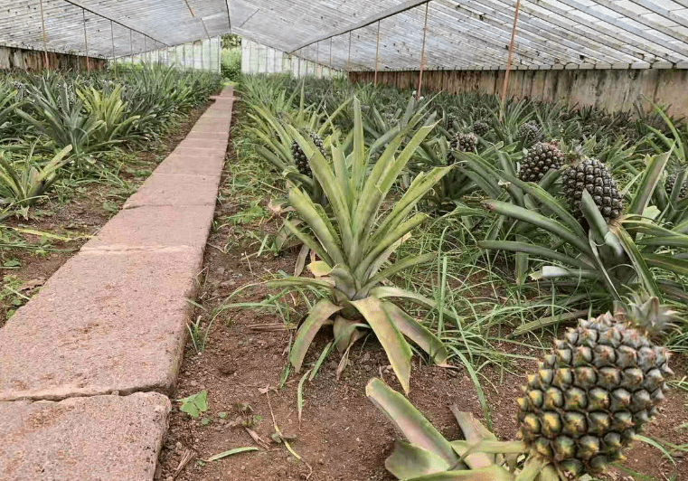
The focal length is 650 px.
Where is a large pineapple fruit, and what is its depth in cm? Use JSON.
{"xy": [596, 390], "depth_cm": 69.8}
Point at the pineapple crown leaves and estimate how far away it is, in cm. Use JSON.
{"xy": [646, 314], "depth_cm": 70.4}
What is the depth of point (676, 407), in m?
1.04
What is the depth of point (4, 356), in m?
1.03
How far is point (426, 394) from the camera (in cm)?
105.1
